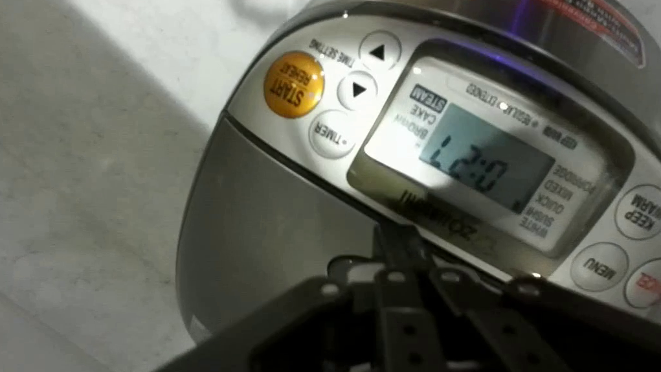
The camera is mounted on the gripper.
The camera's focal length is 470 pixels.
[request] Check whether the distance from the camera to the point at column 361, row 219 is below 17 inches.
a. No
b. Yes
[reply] b.
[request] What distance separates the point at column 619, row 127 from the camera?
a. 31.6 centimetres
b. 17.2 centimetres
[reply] b.
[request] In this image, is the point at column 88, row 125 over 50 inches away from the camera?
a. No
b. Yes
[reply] a.
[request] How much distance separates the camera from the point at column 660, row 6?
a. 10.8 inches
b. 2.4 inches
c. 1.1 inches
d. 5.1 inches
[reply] a.
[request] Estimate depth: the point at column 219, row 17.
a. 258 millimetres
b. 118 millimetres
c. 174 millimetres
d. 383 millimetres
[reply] d.
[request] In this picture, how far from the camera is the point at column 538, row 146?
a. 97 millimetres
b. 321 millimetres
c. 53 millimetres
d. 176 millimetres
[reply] d.
